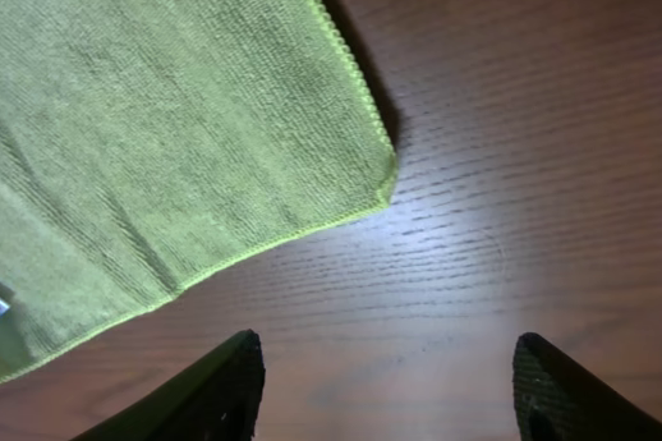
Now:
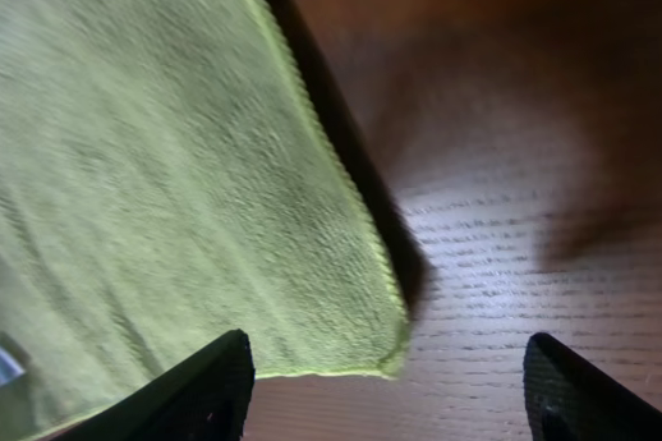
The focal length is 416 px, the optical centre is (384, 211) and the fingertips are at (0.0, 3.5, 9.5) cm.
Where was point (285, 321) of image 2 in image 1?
[291, 184]
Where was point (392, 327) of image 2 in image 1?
[382, 167]
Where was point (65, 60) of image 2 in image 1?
out of view
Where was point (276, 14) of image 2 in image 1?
out of view
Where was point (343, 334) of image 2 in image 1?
[340, 185]
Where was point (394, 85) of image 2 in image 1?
out of view
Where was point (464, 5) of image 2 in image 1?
out of view
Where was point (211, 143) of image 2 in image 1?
[226, 24]
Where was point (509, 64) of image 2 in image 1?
out of view
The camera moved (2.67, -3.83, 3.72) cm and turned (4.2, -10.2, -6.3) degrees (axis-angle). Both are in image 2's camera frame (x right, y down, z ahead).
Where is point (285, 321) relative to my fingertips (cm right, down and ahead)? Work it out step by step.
Match in image 1: (291, 184)
Lens distortion: small
Corrected for the turn = (291, 184) rotated by (-4.2, 10.2, 6.3) degrees = (368, 209)
Parallax in y = 209 - 321 = -112 px
Pixels from centre = 209 - 211 = -2 px
Depth = (focal length * move down - pixels from centre * move ahead) / parallax = (416 * (-3.83) - (-2) * 3.72) / (-112) = (-1593.28 - (-7.44)) / (-112) = -1585.84 / (-112) = 14.2 cm
Right of the camera = (x - centre x) * depth / focal length = (285 - 384) * 14.2 / 416 = -3.4 cm
Down from the camera = (y - centre y) * depth / focal length = (321 - 211) * 14.2 / 416 = 3.8 cm
From the fingertips = (right, down, depth) - fingertips = (-3.4, 3.8, 14.2) - (0.0, 3.5, 9.5) = (-3.4, 0.3, 4.7) cm
If I closed now, would that point be between the fingertips? no
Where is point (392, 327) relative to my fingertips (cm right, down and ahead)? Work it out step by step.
Match in image 1: (382, 167)
Lens distortion: small
Corrected for the turn = (382, 167) rotated by (-4.2, 10.2, 6.3) degrees = (460, 201)
Parallax in y = 201 - 327 = -126 px
Pixels from centre = 201 - 211 = -10 px
Depth = (focal length * move down - pixels from centre * move ahead) / parallax = (416 * (-3.83) - (-10) * 3.72) / (-126) = (-1593.28 - (-37.2)) / (-126) = -1556.08 / (-126) = 12.3 cm
Right of the camera = (x - centre x) * depth / focal length = (392 - 384) * 12.3 / 416 = 0.2 cm
Down from the camera = (y - centre y) * depth / focal length = (327 - 211) * 12.3 / 416 = 3.4 cm
From the fingertips = (right, down, depth) - fingertips = (0.2, 3.4, 12.3) - (0.0, 3.5, 9.5) = (0.2, -0.1, 2.8) cm
If I closed now, would that point be between the fingertips? no
